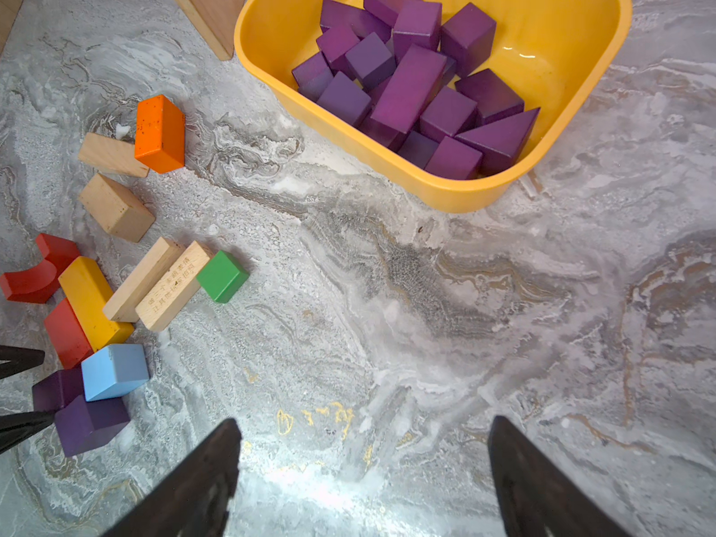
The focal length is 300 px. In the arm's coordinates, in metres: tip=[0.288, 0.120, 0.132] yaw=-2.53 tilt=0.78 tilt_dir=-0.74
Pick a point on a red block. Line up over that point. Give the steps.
Red block: at (29, 286)
Going straight down, the gripper lands at: (396, 394)
Error right in the image ≈ -0.346 m
Error up in the image ≈ 0.080 m
Image right, in the arm's axes = (cos(yaw), sin(yaw)) = (cos(-2.53), sin(-2.53)) = (-0.819, -0.574)
Image up, in the arm's axes = (-sin(yaw), cos(yaw)) = (0.574, -0.819)
Move = error right × image right + error up × image up = -0.346 × (-0.819, -0.574) + 0.080 × (0.574, -0.819) = (0.329, 0.133) m
New position = tip + move = (0.288, 0.120) + (0.329, 0.133) = (0.617, 0.253) m
Distance to move = √(0.329² + 0.133²) = 0.355 m
Lined up already (within 0.02 m)? 0.355 ≥ 0.02, so no
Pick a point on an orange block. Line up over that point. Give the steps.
Orange block: at (160, 129)
Going straight down, the gripper lands at: (396, 394)
Error right in the image ≈ -0.210 m
Error up in the image ≈ 0.209 m
Image right, in the arm's axes = (cos(yaw), sin(yaw)) = (cos(-2.53), sin(-2.53)) = (-0.819, -0.574)
Image up, in the arm's axes = (-sin(yaw), cos(yaw)) = (0.574, -0.819)
Move = error right × image right + error up × image up = -0.210 × (-0.819, -0.574) + 0.209 × (0.574, -0.819) = (0.292, -0.051) m
New position = tip + move = (0.288, 0.120) + (0.292, -0.051) = (0.580, 0.069) m
Distance to move = √(0.292² + (-0.051)²) = 0.296 m
Lined up already (within 0.02 m)? 0.296 ≥ 0.02, so no
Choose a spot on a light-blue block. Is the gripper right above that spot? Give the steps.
Light-blue block: at (115, 373)
Going straight down, the gripper lands at: (396, 394)
Error right in the image ≈ -0.210 m
Error up in the image ≈ 0.009 m
Image right, in the arm's axes = (cos(yaw), sin(yaw)) = (cos(-2.53), sin(-2.53)) = (-0.819, -0.574)
Image up, in the arm's axes = (-sin(yaw), cos(yaw)) = (0.574, -0.819)
Move = error right × image right + error up × image up = -0.210 × (-0.819, -0.574) + 0.009 × (0.574, -0.819) = (0.177, 0.113) m
New position = tip + move = (0.288, 0.120) + (0.177, 0.113) = (0.465, 0.233) m
Distance to move = √(0.177² + 0.113²) = 0.210 m
Lined up (within 0.02 m)? 0.210 ≥ 0.02, so no
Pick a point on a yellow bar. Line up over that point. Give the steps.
Yellow bar: at (86, 286)
Going straight down, the gripper lands at: (396, 394)
Error right in the image ≈ -0.278 m
Error up in the image ≈ 0.078 m
Image right, in the arm's axes = (cos(yaw), sin(yaw)) = (cos(-2.53), sin(-2.53)) = (-0.819, -0.574)
Image up, in the arm's axes = (-sin(yaw), cos(yaw)) = (0.574, -0.819)
Move = error right × image right + error up × image up = -0.278 × (-0.819, -0.574) + 0.078 × (0.574, -0.819) = (0.272, 0.096) m
New position = tip + move = (0.288, 0.120) + (0.272, 0.096) = (0.560, 0.216) m
Distance to move = √(0.272² + 0.096²) = 0.288 m
Lined up already (within 0.02 m)? 0.288 ≥ 0.02, so no
